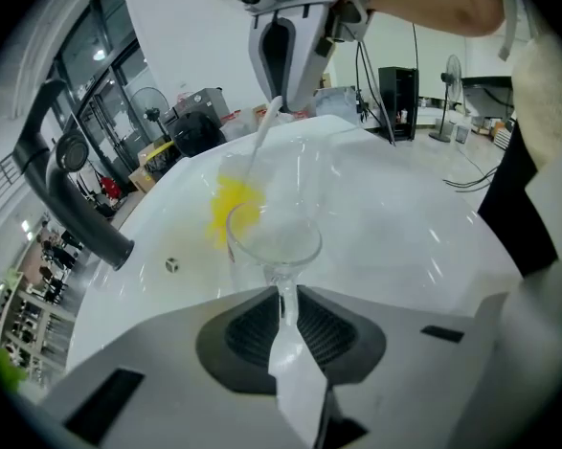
Query: Can you tell me whether point 299,299 or point 235,127 is closer to the camera?
Result: Between point 299,299 and point 235,127, the one closer to the camera is point 299,299.
Query: Distance from camera: which is greater, point 173,281 or point 202,139?
Result: As for point 173,281 and point 202,139, the farther away is point 202,139.
Query: I'd like the distance from the camera to point 181,292.
Result: Measured from the camera, point 181,292 is 12.2 centimetres away.
Query: Give me the range from the camera to point 165,221.
Result: The camera is separated from point 165,221 by 16.8 centimetres.
Query: Could you tell me how far apart point 272,107 and point 202,139 really are?
Result: The segment joining point 272,107 and point 202,139 has a length of 163.8 centimetres.
Query: In this picture, how far from the camera is point 272,107?
Result: Measured from the camera, point 272,107 is 11.4 centimetres away.
